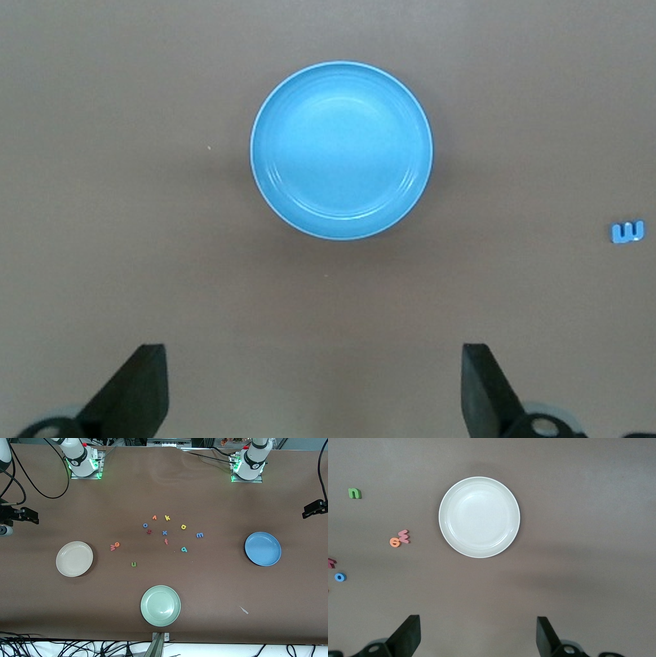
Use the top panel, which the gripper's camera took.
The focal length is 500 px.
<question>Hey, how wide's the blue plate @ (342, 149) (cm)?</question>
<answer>20</answer>
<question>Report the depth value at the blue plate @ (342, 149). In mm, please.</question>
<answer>563</answer>
